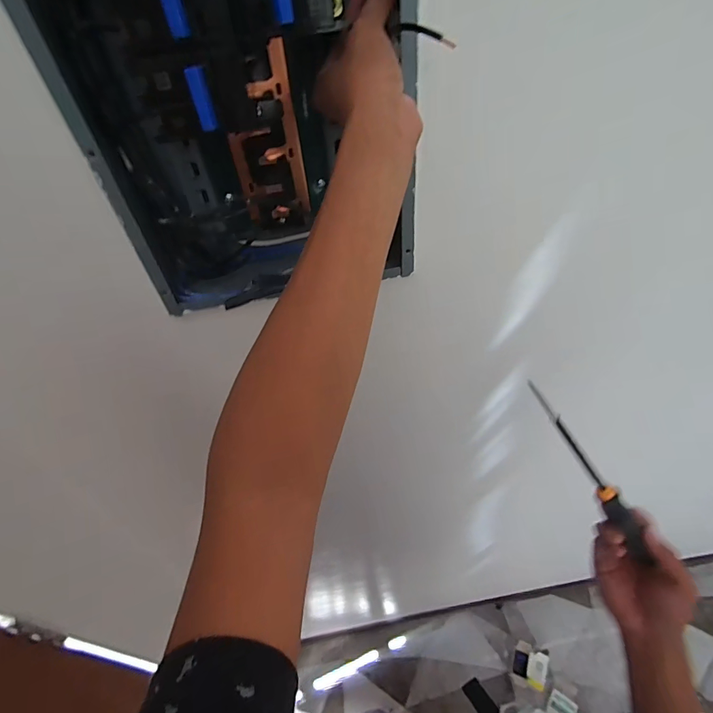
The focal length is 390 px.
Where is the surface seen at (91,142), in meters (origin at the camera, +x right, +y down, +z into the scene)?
(-0.191, -0.154, 0.280)

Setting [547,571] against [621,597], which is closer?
[621,597]

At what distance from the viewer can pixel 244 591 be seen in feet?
0.616

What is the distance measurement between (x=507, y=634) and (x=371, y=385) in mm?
1108

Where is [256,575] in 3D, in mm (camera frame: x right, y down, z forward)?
(-49, 107, 190)

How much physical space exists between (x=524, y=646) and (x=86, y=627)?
1457 mm

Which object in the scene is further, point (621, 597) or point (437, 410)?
point (437, 410)

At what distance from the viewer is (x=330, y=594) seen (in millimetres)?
1587

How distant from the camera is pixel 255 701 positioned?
0.158 meters

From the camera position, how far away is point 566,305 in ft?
7.140

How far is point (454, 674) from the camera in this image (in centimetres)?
145.3

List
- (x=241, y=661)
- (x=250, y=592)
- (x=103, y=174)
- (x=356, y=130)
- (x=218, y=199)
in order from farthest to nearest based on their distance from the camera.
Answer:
(x=218, y=199)
(x=103, y=174)
(x=356, y=130)
(x=250, y=592)
(x=241, y=661)

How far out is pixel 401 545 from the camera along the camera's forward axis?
1621mm

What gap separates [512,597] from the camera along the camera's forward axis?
1.543 metres

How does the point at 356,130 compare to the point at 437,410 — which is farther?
the point at 437,410

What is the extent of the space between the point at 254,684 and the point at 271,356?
15.7cm

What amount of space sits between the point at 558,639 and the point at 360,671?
0.749 meters

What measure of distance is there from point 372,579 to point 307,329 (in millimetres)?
1671

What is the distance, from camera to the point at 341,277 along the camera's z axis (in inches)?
9.66

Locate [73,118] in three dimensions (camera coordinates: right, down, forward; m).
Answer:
(-0.196, -0.165, 0.269)

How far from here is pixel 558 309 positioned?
7.371 feet

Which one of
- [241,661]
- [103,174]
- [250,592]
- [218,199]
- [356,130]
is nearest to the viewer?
[241,661]
